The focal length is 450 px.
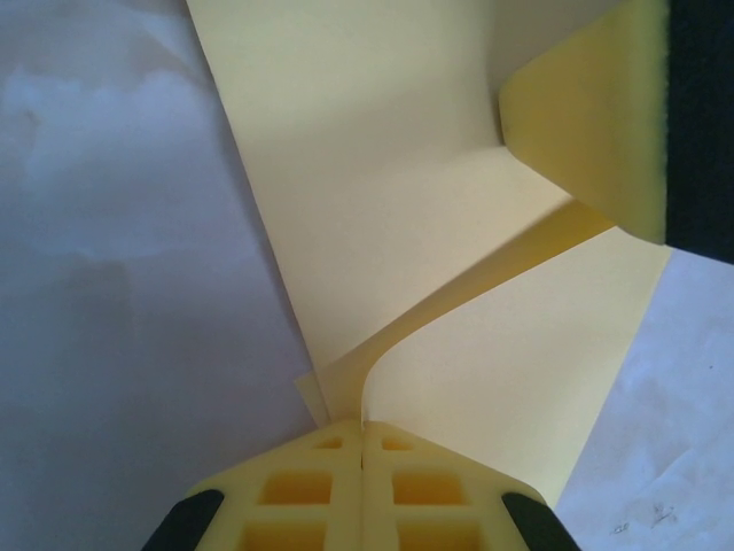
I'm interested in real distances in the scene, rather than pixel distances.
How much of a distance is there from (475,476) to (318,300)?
41mm

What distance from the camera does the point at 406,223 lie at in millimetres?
91

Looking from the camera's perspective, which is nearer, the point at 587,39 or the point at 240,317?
the point at 587,39

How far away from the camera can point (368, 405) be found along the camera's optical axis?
0.310 ft

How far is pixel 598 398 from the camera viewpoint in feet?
0.377

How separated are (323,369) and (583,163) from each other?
5.9cm

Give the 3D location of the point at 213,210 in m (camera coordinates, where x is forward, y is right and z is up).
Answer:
(0.080, -0.026, 0.012)

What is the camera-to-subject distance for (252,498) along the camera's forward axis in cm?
6.3

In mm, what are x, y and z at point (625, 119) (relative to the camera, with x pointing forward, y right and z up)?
(61, 36, 22)

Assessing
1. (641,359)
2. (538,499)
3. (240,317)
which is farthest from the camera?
(641,359)

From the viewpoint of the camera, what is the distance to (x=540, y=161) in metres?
0.083

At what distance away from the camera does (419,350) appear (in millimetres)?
96

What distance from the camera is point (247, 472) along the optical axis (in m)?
0.069

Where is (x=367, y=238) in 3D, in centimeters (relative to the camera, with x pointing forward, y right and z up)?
(8.9, 0.2, 0.8)

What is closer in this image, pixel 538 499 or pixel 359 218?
pixel 538 499

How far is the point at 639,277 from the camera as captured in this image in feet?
0.373

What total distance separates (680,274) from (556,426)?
2.07 inches

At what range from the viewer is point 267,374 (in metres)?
0.087

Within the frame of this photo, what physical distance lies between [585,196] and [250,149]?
58mm

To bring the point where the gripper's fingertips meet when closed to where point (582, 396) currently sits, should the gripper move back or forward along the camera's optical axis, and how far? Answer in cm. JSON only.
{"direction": "forward", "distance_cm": 1.9}

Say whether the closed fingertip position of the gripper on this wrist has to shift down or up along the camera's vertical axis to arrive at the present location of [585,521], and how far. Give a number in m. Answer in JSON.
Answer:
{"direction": "down", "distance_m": 0.031}

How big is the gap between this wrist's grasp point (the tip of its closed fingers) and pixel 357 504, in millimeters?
33

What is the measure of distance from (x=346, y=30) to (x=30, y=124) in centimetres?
5.5

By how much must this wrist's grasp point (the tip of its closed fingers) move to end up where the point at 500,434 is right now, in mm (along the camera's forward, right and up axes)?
(13, 33, -3)

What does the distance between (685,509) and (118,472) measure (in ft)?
0.502

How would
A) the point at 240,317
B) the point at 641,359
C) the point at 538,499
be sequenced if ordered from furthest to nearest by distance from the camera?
1. the point at 641,359
2. the point at 240,317
3. the point at 538,499

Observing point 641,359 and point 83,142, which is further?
point 641,359
